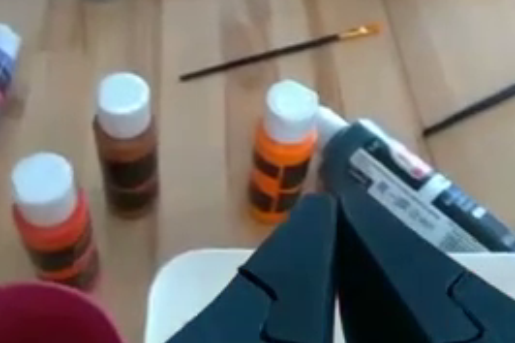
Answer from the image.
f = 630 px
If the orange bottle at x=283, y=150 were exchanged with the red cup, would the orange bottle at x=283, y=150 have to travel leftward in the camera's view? yes
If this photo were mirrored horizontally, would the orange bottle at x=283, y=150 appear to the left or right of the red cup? left
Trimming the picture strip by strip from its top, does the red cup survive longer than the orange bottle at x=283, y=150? yes
